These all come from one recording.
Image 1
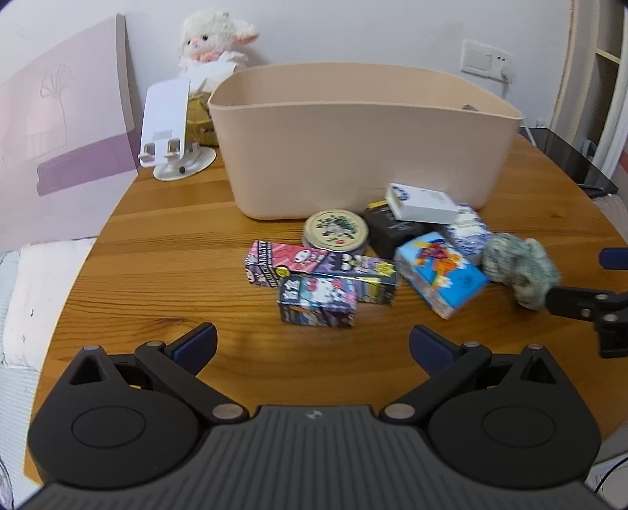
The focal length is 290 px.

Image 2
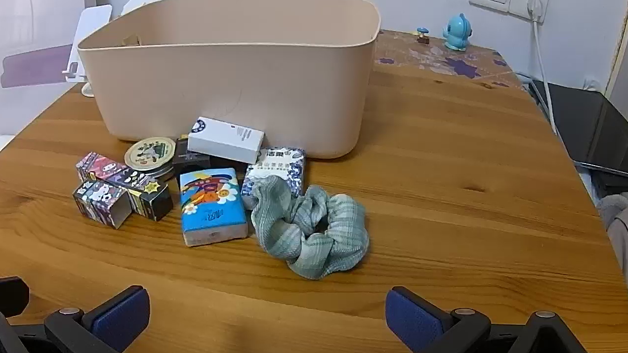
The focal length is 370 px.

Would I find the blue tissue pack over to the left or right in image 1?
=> right
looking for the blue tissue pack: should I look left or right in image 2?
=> left
